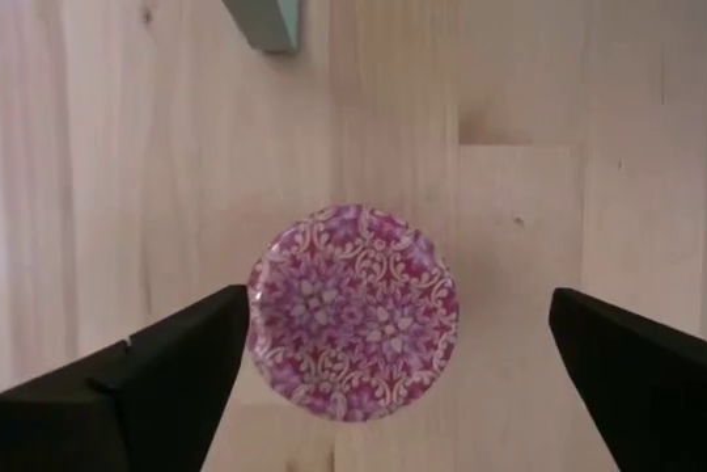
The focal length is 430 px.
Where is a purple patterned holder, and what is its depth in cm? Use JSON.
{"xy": [356, 315], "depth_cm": 11.7}
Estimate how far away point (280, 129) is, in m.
0.153
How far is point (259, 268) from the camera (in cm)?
11.6
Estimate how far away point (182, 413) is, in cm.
7.6
